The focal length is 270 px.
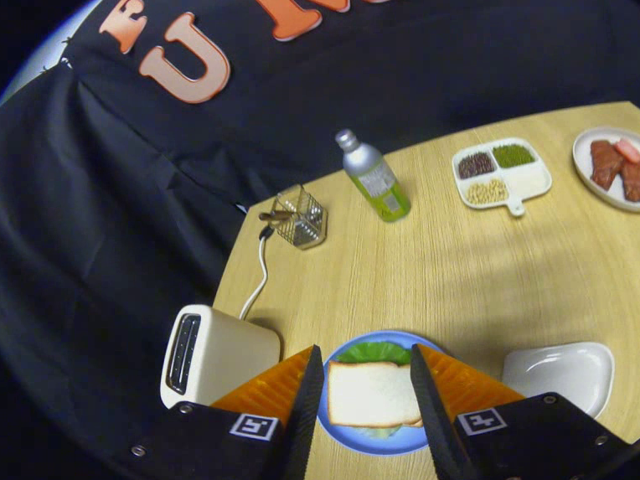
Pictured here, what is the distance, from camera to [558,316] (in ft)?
0.727

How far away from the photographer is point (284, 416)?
8.0 centimetres

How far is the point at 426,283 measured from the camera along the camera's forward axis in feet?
1.203

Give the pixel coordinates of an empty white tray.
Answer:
[566, 374]

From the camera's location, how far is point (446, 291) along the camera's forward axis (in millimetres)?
341

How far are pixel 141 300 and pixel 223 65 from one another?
0.826 meters

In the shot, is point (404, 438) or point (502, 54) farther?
point (502, 54)

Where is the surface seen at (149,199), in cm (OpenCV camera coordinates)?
(-64.5, -16.6, 87.6)

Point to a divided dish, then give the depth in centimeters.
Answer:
[501, 171], 36.9 centimeters

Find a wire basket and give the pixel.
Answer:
[300,219]

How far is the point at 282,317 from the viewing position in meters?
0.500

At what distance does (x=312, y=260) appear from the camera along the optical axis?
0.543 m

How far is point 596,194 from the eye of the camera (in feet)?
0.792

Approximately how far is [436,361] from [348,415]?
0.255 metres

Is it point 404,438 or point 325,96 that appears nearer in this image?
point 404,438

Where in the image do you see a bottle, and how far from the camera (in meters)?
(374, 178), 0.393 meters

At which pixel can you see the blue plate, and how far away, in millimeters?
(356, 441), 261 millimeters

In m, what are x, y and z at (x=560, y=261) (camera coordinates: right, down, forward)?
(0.302, 0.033, 0.251)

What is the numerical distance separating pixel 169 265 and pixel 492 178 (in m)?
1.005

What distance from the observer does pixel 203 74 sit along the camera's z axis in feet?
1.803

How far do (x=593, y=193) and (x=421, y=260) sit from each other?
30.7cm

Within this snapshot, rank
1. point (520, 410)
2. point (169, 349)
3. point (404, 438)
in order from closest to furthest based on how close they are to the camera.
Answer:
point (520, 410)
point (404, 438)
point (169, 349)

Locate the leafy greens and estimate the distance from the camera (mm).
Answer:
(373, 350), 326 mm
